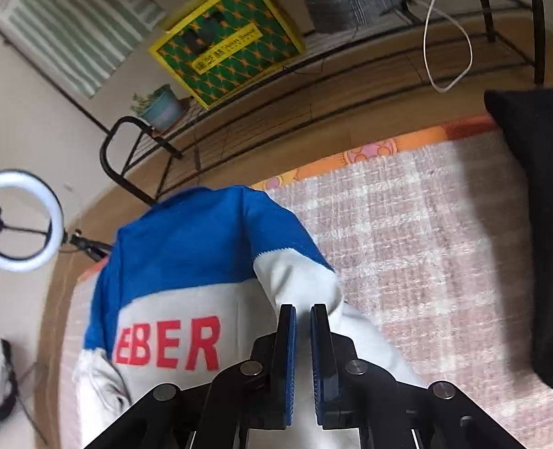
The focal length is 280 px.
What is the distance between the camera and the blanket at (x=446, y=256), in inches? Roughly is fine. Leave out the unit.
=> 7
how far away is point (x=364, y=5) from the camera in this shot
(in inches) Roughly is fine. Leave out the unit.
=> 16
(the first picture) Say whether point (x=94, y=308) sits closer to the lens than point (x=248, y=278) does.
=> no
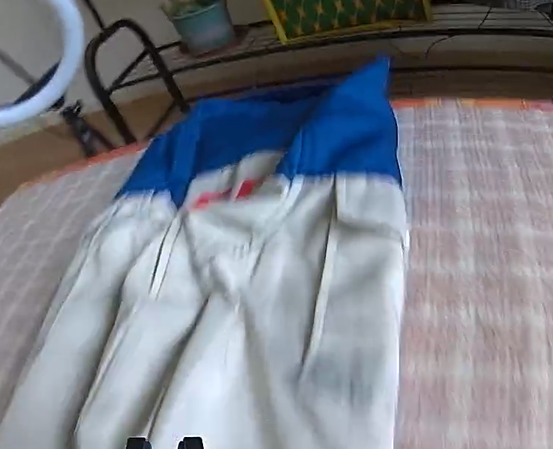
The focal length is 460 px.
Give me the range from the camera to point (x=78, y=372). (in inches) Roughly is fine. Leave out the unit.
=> 11
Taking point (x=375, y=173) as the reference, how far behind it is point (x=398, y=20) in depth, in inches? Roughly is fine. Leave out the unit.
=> 21
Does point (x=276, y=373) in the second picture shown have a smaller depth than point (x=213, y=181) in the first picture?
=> yes
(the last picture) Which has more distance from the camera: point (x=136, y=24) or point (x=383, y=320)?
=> point (x=136, y=24)
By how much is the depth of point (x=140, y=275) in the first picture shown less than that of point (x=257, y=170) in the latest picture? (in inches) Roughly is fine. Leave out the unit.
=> 4
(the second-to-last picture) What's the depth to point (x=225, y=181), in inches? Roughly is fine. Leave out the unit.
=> 37
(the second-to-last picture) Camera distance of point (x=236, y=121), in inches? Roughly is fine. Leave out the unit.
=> 43
